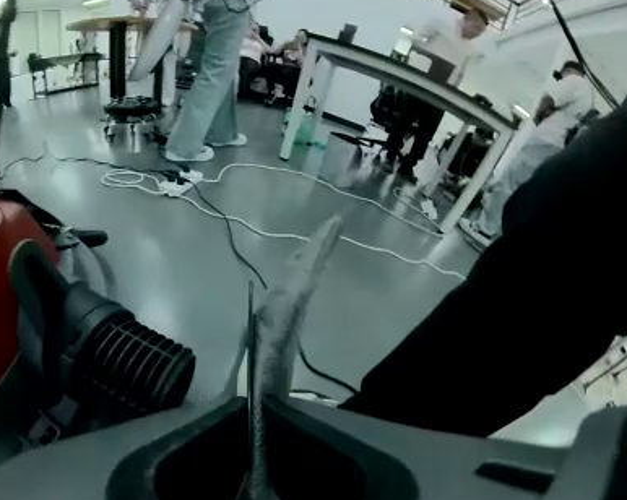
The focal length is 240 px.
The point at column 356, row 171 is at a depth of 1487 millimeters.
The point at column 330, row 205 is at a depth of 1250 millimeters.
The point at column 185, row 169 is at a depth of 1015 millimeters.
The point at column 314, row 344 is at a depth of 594 millimeters.
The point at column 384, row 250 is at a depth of 1091 millimeters.
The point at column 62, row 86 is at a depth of 2175 millimeters.
